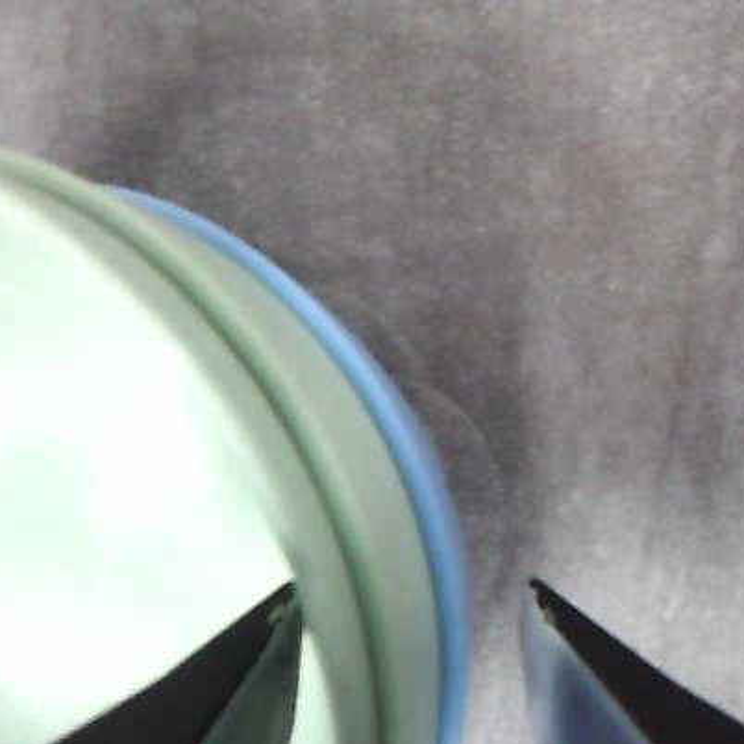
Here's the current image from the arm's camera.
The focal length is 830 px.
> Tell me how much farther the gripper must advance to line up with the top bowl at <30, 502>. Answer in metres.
0.035 metres
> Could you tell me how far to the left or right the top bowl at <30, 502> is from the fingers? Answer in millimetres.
76 millimetres left
